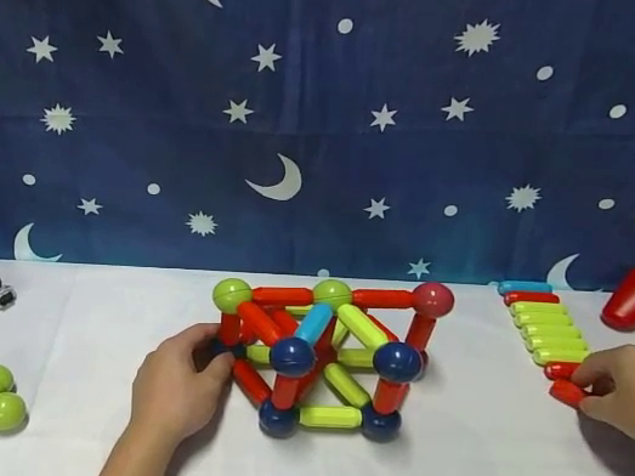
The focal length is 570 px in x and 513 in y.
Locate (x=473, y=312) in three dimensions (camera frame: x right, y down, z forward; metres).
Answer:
(0.164, 0.091, 0.676)

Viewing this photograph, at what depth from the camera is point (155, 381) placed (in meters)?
0.438

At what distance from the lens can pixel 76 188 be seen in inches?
23.90

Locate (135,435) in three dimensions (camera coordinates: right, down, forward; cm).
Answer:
(-13.2, 16.3, 39.7)

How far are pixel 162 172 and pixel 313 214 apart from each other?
176 millimetres

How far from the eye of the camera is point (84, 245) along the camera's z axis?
651 millimetres

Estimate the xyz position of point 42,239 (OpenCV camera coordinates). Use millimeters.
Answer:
(-330, 0, 635)

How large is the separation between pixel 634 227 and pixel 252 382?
47.0 cm

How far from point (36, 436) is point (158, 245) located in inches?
11.29

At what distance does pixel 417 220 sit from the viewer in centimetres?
67.8

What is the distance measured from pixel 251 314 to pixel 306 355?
0.198 feet

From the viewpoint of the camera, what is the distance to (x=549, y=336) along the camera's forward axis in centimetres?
62.9

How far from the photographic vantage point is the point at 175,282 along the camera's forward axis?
645 millimetres

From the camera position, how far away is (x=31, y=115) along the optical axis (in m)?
0.550

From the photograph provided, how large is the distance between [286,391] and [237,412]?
7.5 cm

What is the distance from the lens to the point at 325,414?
490 mm

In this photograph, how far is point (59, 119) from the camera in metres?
0.559
